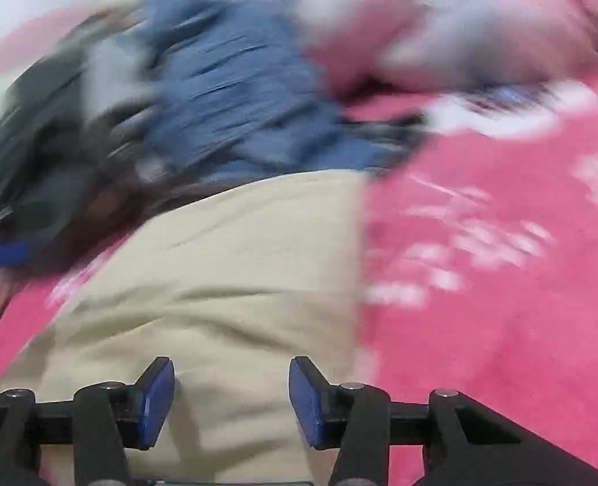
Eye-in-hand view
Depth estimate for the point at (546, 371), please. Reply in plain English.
Around 17.5 cm.
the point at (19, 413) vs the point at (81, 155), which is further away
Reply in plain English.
My answer is the point at (81, 155).
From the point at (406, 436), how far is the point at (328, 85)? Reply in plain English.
About 61.9 cm, straight-line.
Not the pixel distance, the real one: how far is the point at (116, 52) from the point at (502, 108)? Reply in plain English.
About 54.4 cm apart.
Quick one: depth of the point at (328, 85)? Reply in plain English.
Roughly 63.8 cm.
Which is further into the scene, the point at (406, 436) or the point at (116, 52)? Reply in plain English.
It's the point at (116, 52).
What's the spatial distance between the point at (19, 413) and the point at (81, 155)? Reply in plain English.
Roughly 50.4 cm in a straight line.
